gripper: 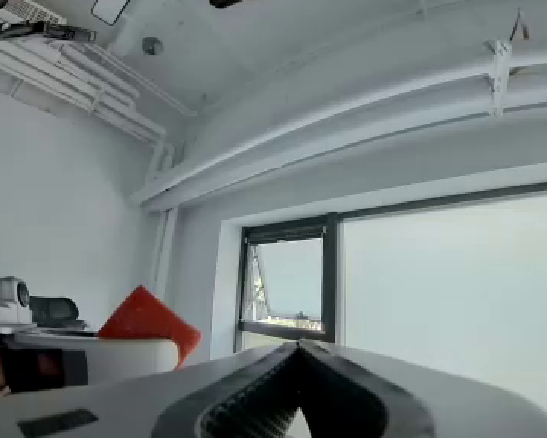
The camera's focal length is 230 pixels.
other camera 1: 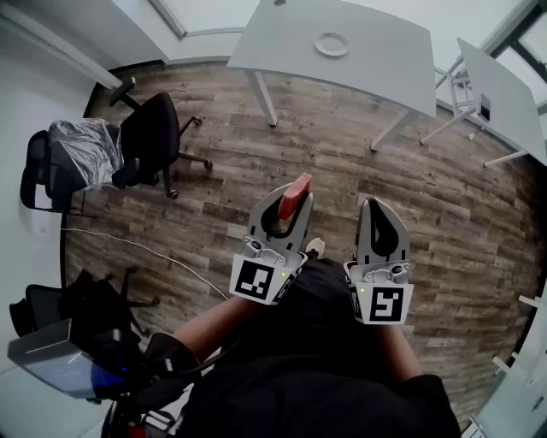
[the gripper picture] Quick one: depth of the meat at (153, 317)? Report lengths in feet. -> approximately 0.5 feet
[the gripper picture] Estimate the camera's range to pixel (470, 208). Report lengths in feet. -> approximately 3.6 feet
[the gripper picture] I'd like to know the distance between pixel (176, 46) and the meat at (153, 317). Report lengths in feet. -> approximately 8.5 feet
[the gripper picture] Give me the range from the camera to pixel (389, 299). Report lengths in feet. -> approximately 4.2 feet
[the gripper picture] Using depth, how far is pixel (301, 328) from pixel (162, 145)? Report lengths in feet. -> approximately 7.6 feet
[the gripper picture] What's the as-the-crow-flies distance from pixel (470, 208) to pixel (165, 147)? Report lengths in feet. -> approximately 9.4 feet
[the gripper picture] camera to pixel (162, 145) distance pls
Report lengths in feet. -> approximately 8.0 feet
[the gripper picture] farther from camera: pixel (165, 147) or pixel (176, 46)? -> pixel (165, 147)
